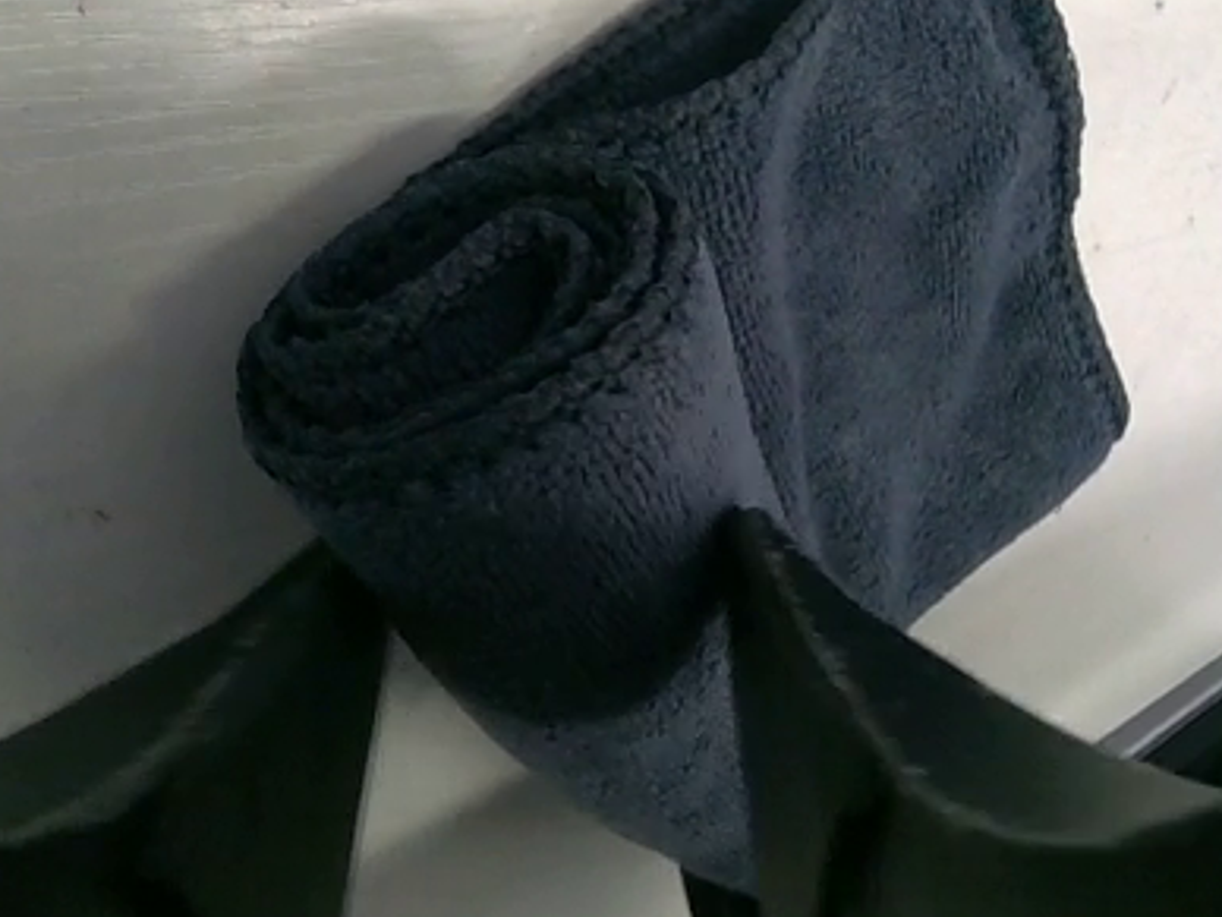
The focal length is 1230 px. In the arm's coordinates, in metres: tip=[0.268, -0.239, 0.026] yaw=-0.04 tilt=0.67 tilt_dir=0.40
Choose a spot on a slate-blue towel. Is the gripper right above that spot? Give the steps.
Slate-blue towel: pixel (751, 263)
Where the gripper would land: (560, 521)
Error right in the picture ~ 0.031 m
Error up in the picture ~ 0.024 m
Picture right, in the arm's axes = (cos(yaw), sin(yaw)) = (cos(-0.04), sin(-0.04)) = (0.999, -0.040)
Picture up, in the arm's axes = (-sin(yaw), cos(yaw)) = (0.040, 0.999)
Move = error right * picture right + error up * picture up = 0.031 * (0.999, -0.040) + 0.024 * (0.040, 0.999) = (0.032, 0.023) m
Target = tip + move = (0.268, -0.239) + (0.032, 0.023) = (0.300, -0.216) m
Distance to move = sqrt(0.032**2 + 0.023**2) = 0.039 m
Lined up (within 0.02 m)? 0.039 >= 0.02, so no
